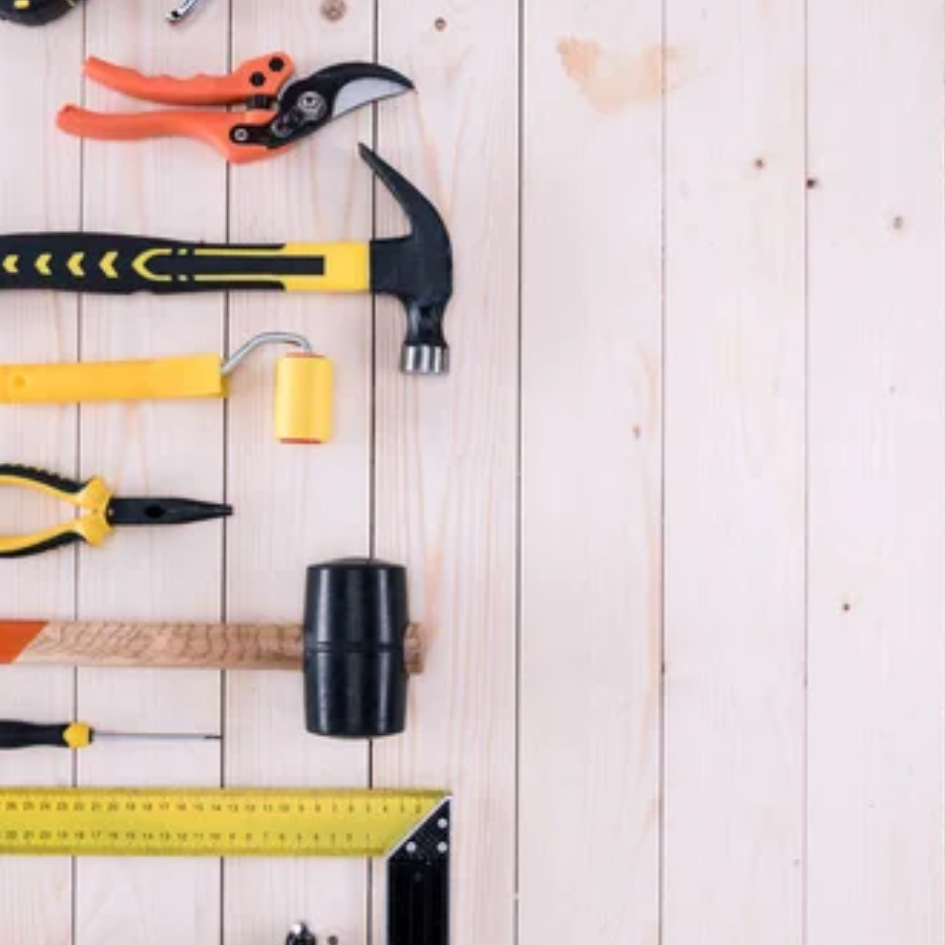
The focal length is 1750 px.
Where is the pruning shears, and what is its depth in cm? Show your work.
Location: (244, 95)
Edge pixels: (58, 115), (410, 90)
Apparent span = √((410 - 58)² + (115 - 90)²) = 353 px
True span ≈ 20.9 cm
Distance from the camera = focal length × true span / apparent span = 1750 × 20.9 / 353 = 103.6 cm
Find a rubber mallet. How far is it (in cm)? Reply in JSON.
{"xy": [325, 648], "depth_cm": 98.7}
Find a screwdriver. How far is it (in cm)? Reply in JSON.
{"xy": [38, 734], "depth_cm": 102.8}
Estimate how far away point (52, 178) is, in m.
1.059
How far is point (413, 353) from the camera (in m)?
1.025
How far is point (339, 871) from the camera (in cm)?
104.5
